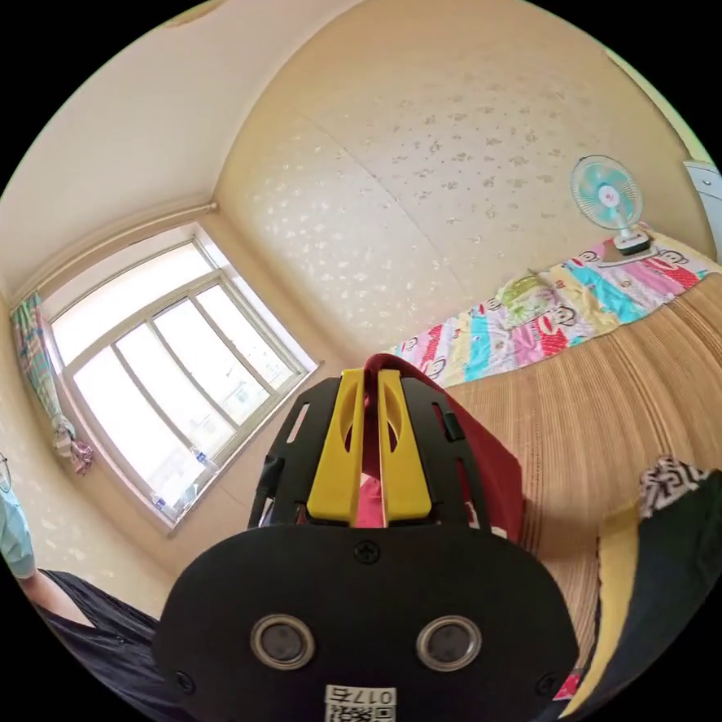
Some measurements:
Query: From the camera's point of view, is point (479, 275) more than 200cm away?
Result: no
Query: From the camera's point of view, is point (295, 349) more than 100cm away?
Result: yes
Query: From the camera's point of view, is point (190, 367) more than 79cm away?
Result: yes
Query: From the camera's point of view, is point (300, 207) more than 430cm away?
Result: no
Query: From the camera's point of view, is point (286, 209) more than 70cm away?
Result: yes
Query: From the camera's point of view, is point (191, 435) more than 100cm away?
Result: yes
